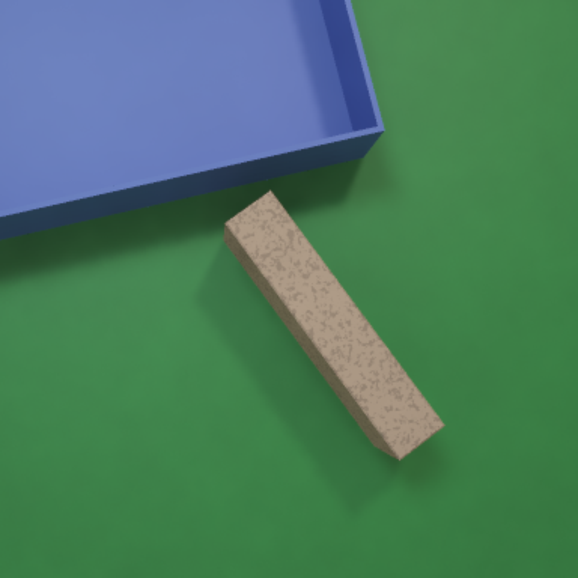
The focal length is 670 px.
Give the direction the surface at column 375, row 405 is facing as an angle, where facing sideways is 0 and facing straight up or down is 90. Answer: 90°
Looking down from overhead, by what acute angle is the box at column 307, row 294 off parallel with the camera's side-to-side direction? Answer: 53°
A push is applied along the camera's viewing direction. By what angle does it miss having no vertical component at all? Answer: 82°
